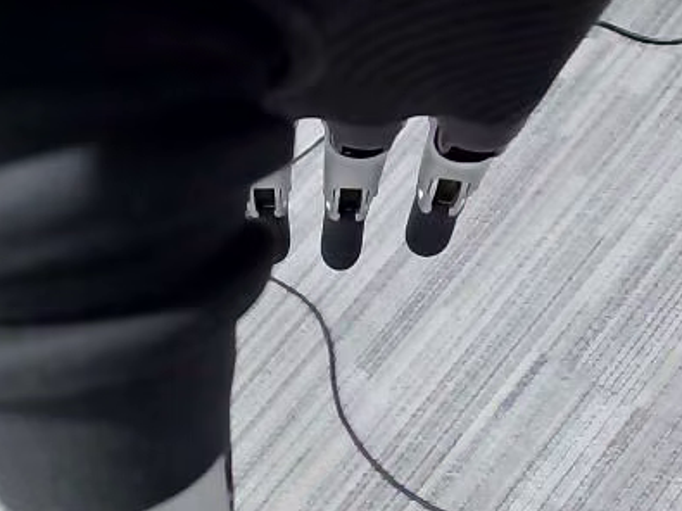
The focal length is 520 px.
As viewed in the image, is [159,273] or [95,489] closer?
[159,273]

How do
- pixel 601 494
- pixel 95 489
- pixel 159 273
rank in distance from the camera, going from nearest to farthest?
pixel 159 273, pixel 95 489, pixel 601 494

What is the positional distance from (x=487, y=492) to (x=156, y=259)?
2.172ft

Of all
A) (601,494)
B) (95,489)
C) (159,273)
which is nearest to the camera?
(159,273)

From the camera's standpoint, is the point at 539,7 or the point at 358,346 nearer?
the point at 539,7

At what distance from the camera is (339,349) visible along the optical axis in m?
0.749

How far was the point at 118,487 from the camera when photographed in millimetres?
105

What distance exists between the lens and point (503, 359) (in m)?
0.709

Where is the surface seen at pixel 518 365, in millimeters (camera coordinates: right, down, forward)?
(223, 142, 702)

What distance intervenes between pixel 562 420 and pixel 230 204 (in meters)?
0.687

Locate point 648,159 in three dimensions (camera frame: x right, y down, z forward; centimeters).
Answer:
(42.2, -13.0, 82.1)

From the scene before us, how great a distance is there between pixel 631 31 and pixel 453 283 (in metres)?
0.522

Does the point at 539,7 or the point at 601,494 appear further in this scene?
the point at 601,494

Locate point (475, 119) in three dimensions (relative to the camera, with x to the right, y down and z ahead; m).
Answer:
(0.023, -0.023, 0.098)

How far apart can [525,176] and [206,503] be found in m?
0.796

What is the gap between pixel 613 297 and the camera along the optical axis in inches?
28.69

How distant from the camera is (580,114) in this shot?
2.872ft

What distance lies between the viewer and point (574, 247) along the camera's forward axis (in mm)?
771

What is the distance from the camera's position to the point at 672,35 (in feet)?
3.030

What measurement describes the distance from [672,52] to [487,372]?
58.2cm

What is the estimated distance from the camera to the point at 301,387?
0.719 metres

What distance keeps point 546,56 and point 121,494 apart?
115 mm

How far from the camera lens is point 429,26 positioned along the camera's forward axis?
7.3 centimetres
